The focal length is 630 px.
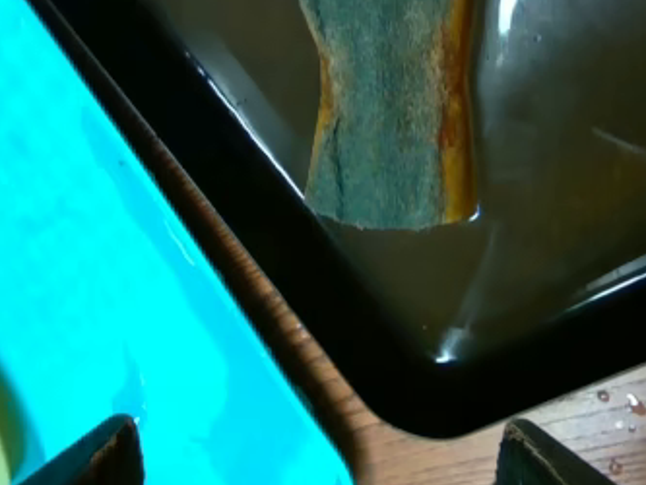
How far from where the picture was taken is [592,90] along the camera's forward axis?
184 millimetres

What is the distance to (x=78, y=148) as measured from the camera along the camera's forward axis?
280 millimetres

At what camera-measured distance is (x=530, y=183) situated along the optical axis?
0.665ft

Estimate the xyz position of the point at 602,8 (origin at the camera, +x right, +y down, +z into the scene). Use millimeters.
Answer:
(79, -66, 175)

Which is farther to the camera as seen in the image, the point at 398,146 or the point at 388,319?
the point at 388,319

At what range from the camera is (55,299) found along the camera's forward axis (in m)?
0.330

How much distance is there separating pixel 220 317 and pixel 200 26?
12.6 cm

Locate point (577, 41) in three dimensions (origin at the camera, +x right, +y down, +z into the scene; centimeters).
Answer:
(7.4, -5.8, 18.1)

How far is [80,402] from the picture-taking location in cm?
35.7

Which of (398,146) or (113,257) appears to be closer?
(398,146)

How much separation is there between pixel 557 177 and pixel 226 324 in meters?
0.157

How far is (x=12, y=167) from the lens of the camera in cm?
30.4

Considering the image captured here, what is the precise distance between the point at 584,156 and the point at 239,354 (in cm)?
17.1

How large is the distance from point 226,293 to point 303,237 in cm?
5.0

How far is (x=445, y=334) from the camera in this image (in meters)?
0.239

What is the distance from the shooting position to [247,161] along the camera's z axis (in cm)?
23.9

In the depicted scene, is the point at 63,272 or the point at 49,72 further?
the point at 63,272

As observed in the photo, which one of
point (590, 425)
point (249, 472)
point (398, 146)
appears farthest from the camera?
point (249, 472)

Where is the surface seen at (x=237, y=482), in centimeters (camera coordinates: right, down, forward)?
(-4.4, 12.2, 32.5)

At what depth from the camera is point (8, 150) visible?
0.300m

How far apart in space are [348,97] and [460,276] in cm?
7.7

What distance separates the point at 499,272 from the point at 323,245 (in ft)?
0.217

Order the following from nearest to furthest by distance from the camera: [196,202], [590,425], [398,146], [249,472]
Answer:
[398,146]
[590,425]
[196,202]
[249,472]
